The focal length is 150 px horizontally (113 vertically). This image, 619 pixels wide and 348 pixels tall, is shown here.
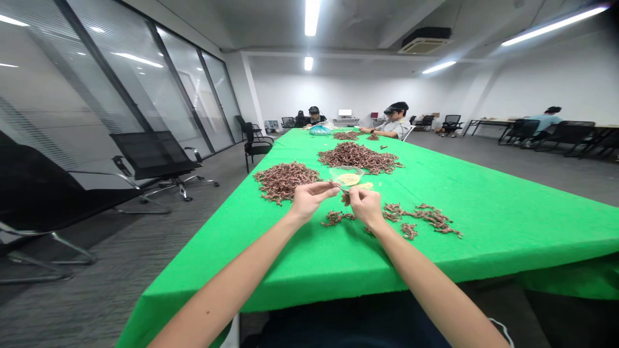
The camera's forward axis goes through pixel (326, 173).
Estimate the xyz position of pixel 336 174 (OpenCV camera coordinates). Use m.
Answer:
(0.045, 0.005, 0.688)

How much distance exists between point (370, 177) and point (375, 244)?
1.310ft

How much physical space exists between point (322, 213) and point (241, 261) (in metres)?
0.23

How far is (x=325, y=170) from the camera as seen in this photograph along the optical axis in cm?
76.6

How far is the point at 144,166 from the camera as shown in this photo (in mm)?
1870

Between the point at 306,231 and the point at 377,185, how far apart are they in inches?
14.83

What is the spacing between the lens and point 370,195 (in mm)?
337

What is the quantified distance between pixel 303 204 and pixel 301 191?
0.04 metres

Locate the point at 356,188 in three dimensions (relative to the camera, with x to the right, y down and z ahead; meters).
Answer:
(0.069, 0.047, 0.355)

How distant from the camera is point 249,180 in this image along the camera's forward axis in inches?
25.82

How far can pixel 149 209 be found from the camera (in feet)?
5.45

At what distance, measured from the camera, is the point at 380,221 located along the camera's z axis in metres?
0.32

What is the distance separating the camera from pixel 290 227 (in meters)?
0.30

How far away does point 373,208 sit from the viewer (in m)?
0.32

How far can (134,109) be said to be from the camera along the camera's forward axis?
1.86 meters

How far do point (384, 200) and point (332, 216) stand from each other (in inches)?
7.88

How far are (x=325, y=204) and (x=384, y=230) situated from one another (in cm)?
22.9

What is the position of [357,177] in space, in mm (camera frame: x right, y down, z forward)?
(130, 25, 646)
